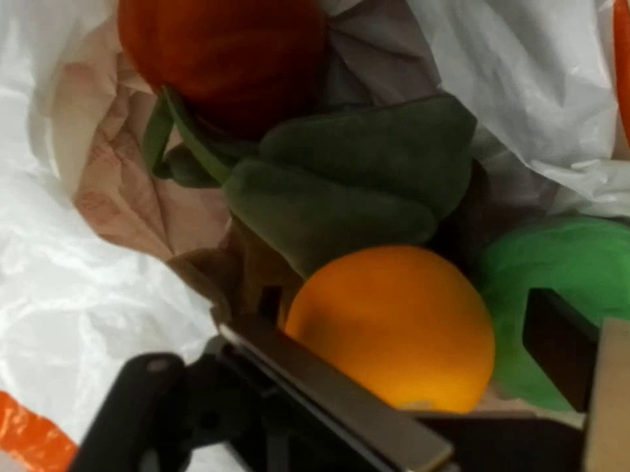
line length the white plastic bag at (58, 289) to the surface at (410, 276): 10.8 centimeters
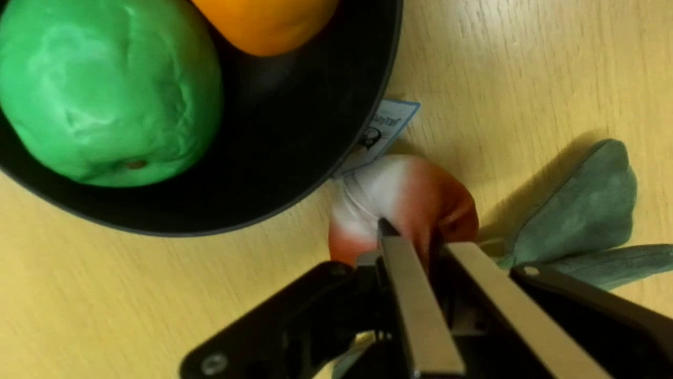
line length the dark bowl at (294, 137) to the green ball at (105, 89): 8.3 centimeters
